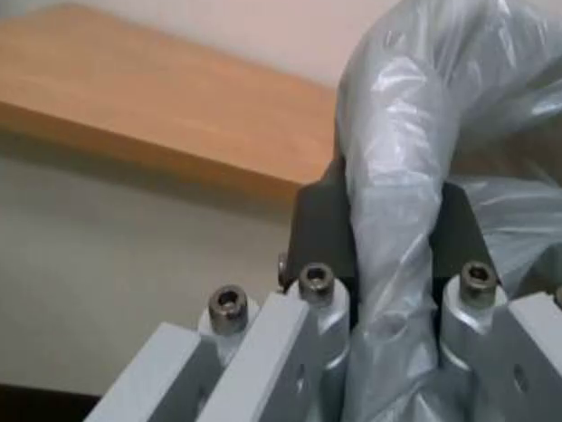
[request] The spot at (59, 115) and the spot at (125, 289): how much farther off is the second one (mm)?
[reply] 58 mm
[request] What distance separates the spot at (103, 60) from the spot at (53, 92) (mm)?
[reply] 98 mm
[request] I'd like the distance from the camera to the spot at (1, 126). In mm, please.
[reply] 248 mm
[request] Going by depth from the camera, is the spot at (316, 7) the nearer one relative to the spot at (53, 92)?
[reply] Nope
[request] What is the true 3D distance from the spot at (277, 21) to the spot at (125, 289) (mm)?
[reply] 371 mm
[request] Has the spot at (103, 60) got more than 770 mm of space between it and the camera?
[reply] Nope
